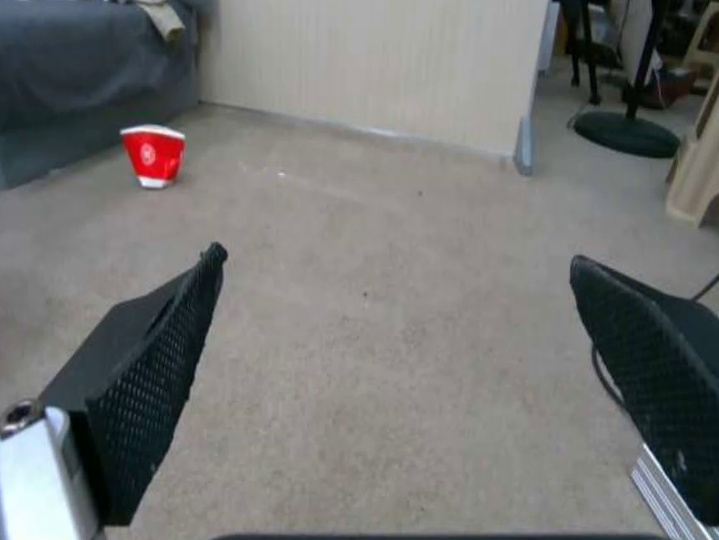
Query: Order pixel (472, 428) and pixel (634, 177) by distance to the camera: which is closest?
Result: pixel (472, 428)
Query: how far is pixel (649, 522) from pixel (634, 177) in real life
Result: 1.137 m
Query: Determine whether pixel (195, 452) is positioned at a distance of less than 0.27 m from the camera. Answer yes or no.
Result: no
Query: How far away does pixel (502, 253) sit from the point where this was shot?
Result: 0.880 m
